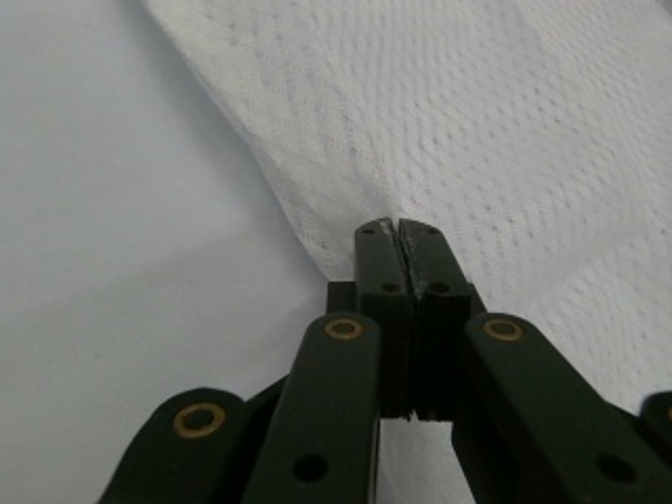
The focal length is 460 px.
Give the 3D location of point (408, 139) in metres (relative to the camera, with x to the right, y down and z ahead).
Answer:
(0.023, -0.036, 0.146)

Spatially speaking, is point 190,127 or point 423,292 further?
point 190,127

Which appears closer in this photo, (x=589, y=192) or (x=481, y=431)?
(x=481, y=431)

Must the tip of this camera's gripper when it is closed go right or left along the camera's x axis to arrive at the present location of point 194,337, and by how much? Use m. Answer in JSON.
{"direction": "left", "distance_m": 0.046}

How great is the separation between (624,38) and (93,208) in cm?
22.6

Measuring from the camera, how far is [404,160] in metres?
0.143

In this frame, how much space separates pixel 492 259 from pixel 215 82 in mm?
95

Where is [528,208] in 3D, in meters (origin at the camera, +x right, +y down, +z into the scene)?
(0.064, -0.014, 0.149)

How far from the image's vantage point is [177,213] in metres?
0.117

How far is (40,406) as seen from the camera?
95mm

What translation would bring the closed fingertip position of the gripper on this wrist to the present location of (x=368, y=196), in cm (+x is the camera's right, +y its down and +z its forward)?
(-0.5, -1.6, 0.7)

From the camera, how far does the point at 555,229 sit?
15.0 cm

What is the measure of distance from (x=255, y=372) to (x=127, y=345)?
0.096 ft

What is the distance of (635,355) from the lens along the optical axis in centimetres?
14.6

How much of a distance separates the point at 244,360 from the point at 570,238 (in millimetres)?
113

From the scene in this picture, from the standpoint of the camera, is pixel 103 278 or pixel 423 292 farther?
pixel 103 278

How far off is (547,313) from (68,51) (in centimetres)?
15.6

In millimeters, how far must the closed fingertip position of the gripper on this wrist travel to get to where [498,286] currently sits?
40

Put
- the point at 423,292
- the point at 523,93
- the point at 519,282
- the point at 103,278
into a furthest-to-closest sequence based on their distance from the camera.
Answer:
the point at 523,93 > the point at 519,282 > the point at 103,278 > the point at 423,292

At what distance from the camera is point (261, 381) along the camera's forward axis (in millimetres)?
110

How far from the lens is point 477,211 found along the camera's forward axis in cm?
14.4

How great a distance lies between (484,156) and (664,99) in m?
0.111

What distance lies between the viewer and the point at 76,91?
11.9 centimetres

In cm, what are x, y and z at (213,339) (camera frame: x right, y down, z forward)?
(-2.9, 2.1, 10.9)

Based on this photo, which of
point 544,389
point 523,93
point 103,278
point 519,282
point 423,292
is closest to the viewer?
point 544,389

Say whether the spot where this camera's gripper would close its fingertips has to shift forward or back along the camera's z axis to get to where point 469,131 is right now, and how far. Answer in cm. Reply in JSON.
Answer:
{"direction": "forward", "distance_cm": 4.3}

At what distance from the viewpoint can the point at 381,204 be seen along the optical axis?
0.119 m
